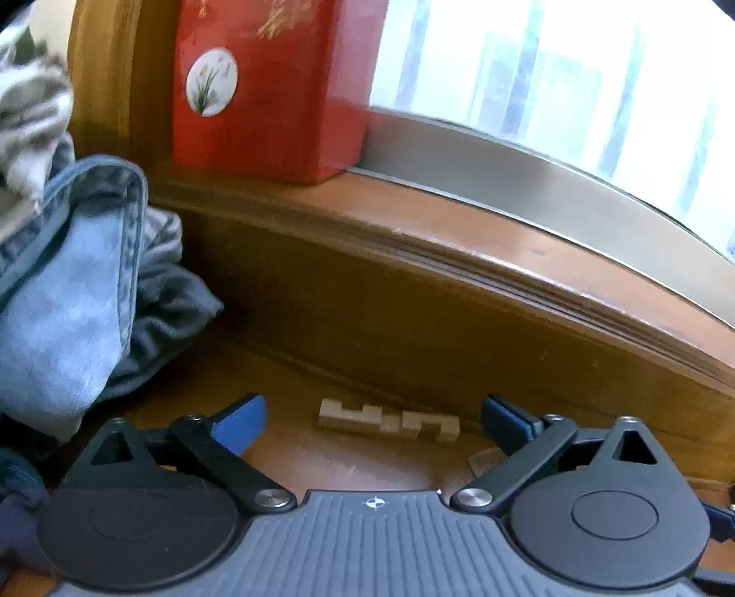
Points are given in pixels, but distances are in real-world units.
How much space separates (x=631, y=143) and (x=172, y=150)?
1.450 feet

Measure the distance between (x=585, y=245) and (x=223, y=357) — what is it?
0.268 m

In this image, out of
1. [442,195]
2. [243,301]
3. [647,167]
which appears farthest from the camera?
[647,167]

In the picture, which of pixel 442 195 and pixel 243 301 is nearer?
pixel 243 301

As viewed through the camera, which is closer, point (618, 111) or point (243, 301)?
point (243, 301)

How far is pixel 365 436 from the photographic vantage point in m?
0.180

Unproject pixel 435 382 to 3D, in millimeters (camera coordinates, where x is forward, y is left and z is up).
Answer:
(185, -33, -38)

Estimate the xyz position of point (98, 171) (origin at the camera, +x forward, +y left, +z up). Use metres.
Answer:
(0.096, 0.113, 0.058)

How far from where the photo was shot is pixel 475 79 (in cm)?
28.9

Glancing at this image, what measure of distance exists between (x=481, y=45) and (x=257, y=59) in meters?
0.253

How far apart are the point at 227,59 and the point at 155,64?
0.062 meters

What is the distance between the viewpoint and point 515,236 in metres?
0.193

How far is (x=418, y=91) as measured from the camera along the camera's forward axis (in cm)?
31.3

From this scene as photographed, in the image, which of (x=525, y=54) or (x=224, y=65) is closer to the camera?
(x=224, y=65)

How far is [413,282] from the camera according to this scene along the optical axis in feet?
0.526

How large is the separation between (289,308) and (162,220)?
8.8cm

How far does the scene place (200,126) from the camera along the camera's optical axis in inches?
7.04

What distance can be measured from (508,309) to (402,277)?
0.052m

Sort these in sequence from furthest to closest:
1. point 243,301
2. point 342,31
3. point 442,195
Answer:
point 442,195
point 243,301
point 342,31

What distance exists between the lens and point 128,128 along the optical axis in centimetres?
16.3

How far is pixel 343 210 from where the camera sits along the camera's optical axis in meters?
0.169

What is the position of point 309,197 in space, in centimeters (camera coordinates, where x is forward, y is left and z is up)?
(17.7, 3.6, 6.4)

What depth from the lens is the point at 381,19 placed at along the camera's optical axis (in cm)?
17.7
